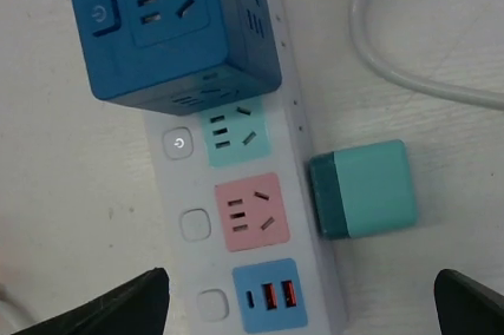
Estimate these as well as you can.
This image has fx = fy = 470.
Cropping in from just one edge, from which edge, bottom or top, would the white socket strip near column 203, row 265 survive longer than the teal plug near column 362, row 188?

top

If you slide a card upward over the picture from the bottom, which of the white socket strip near column 203, row 265 or the teal plug near column 362, row 188 disappears later?

the teal plug

Setting something down next to the white socket strip near column 203, row 265 but not between the white socket strip near column 203, row 265 and the teal plug near column 362, row 188, which side of the white socket strip near column 203, row 265 should it go, right or left?

left

